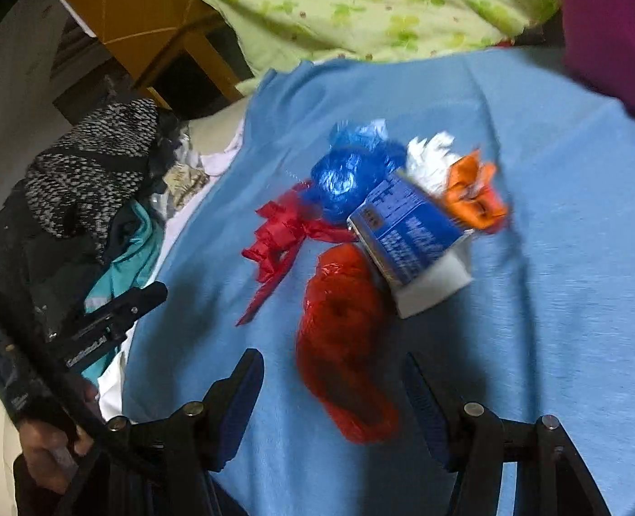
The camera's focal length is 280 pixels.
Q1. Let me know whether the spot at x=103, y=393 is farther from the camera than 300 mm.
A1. Yes.

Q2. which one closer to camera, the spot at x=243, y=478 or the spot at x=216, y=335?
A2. The spot at x=243, y=478.

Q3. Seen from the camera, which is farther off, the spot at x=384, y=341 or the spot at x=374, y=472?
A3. The spot at x=384, y=341.

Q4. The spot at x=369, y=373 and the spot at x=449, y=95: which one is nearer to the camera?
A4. The spot at x=369, y=373.

